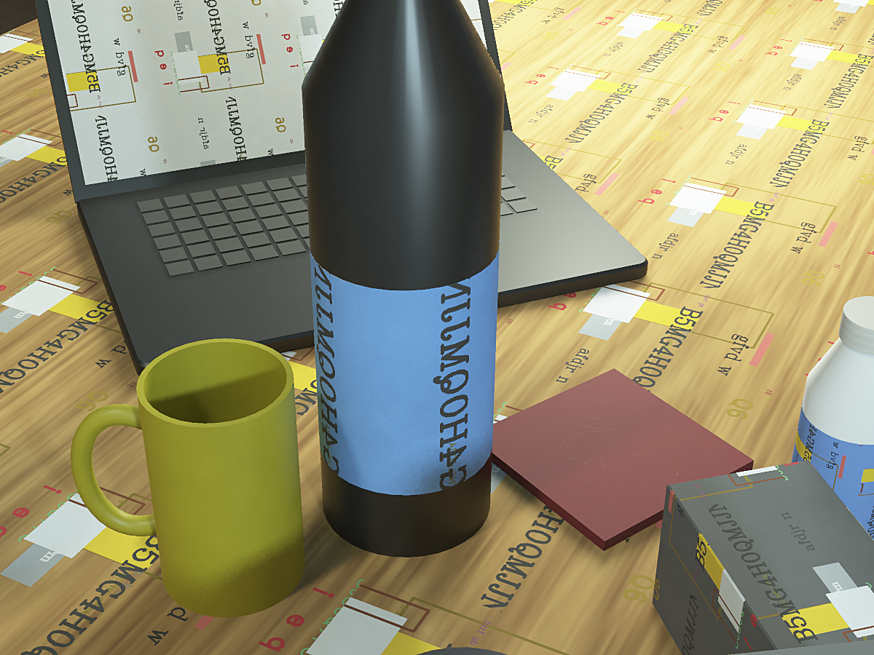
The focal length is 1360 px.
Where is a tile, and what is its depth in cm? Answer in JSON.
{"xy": [608, 455], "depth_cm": 73.7}
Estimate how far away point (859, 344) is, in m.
0.610
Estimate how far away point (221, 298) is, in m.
0.863
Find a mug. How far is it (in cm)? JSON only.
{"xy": [212, 474], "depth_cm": 59.6}
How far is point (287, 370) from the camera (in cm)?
61.8
